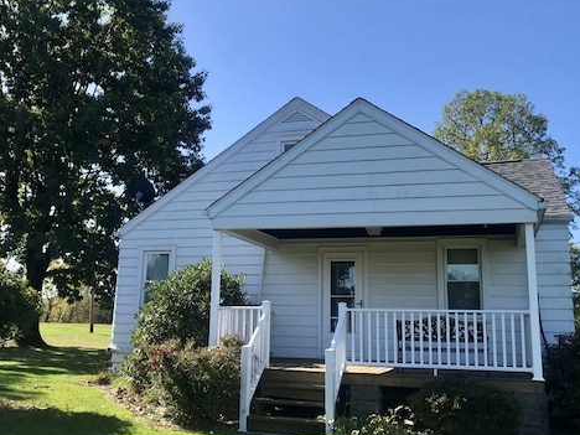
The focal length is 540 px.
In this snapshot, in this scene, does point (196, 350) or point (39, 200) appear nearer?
point (196, 350)

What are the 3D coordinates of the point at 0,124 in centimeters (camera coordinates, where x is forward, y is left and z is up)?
(2041, 1109, 356)

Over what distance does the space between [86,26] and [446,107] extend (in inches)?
861

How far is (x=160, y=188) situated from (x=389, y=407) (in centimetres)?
1966

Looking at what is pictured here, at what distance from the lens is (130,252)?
13881 mm

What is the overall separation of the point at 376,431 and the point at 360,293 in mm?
4065

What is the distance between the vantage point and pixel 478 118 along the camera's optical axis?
109 ft

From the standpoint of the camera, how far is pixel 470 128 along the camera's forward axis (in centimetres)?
3344

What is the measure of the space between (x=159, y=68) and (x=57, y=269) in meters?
10.5

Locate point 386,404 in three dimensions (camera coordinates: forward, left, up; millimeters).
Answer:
(9115, -1599, -3122)

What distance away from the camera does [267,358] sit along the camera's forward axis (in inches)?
380

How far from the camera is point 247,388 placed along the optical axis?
8411 mm

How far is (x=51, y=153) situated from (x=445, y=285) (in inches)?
682

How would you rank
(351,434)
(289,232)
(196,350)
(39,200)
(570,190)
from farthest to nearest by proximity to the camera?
(570,190), (39,200), (289,232), (196,350), (351,434)

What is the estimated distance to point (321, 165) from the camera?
9.25 metres

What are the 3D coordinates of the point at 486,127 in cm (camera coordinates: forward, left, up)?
(3243, -1167, 539)

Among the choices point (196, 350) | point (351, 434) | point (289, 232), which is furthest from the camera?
point (289, 232)

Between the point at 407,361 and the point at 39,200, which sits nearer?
the point at 407,361

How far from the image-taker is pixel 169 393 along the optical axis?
8467 mm

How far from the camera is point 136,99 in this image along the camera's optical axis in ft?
75.9

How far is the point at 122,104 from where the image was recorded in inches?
897

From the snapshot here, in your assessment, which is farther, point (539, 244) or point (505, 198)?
point (539, 244)

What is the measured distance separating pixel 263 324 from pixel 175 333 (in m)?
2.33
